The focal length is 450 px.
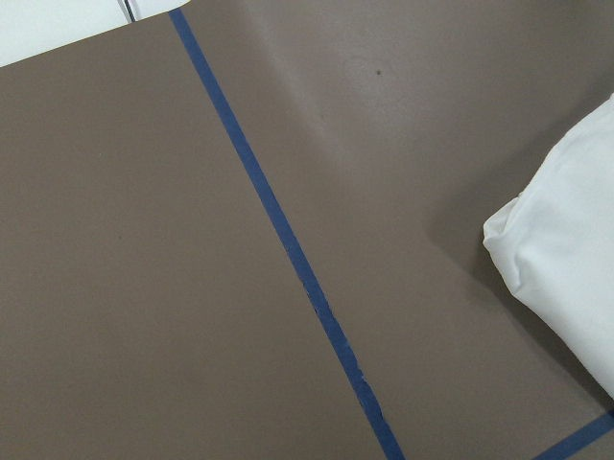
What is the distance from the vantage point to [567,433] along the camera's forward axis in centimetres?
27.9

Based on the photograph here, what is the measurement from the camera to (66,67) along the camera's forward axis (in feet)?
1.092

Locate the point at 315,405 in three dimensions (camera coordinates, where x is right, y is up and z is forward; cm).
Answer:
(0.5, -10.7, 27.5)

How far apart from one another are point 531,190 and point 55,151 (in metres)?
0.335

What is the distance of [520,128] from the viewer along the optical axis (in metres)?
0.340

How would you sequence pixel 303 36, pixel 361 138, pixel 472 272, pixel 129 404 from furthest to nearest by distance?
1. pixel 303 36
2. pixel 361 138
3. pixel 472 272
4. pixel 129 404

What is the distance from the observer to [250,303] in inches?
11.46

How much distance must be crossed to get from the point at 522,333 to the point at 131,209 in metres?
0.276

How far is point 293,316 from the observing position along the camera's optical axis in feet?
0.952

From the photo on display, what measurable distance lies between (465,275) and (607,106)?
0.186m

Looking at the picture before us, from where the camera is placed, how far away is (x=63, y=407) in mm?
268

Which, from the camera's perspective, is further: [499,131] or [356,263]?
[499,131]

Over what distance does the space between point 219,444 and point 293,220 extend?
147 millimetres

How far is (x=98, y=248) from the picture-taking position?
0.296 m

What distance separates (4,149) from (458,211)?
12.73 inches

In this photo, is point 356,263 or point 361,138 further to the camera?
point 361,138

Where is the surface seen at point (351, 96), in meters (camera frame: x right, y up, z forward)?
(0.034, 0.104, 0.339)

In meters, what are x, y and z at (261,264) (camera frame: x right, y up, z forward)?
(-0.031, -0.021, 0.299)

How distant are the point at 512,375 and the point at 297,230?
0.554ft

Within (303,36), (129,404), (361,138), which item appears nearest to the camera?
(129,404)

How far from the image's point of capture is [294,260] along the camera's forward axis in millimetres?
301

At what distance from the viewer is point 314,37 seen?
35.3 centimetres

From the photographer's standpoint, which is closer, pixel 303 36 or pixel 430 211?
pixel 430 211
